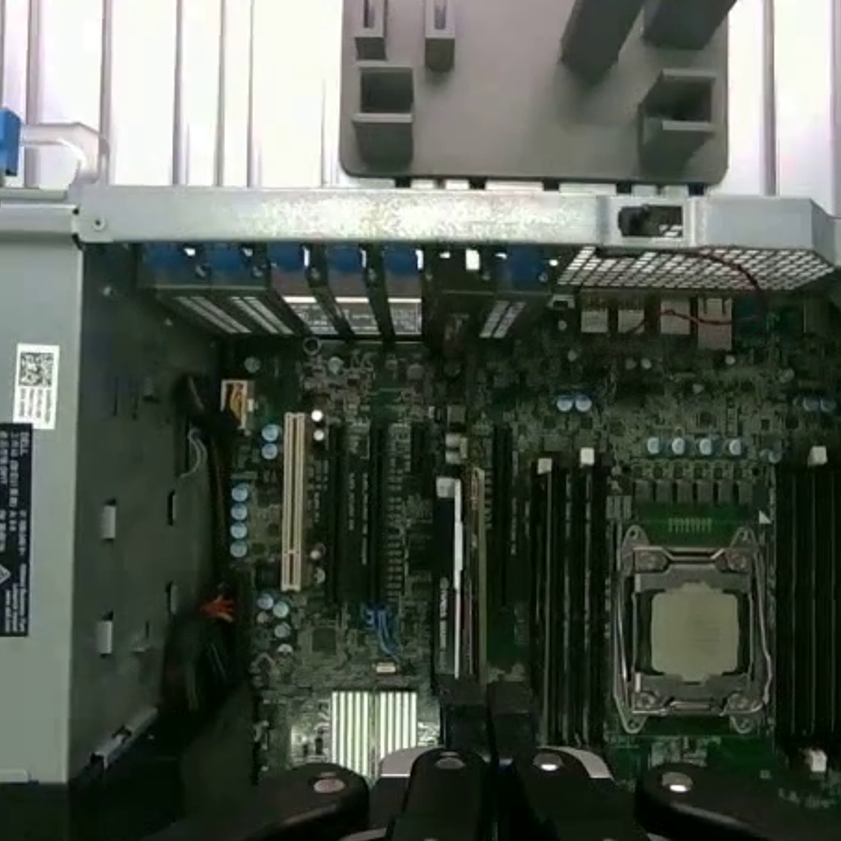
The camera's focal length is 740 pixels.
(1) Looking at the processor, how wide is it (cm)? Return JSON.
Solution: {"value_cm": 4.4}
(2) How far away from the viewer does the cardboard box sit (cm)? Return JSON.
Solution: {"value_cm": null}
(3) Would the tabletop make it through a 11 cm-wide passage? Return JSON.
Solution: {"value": null}
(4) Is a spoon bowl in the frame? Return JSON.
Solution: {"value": false}
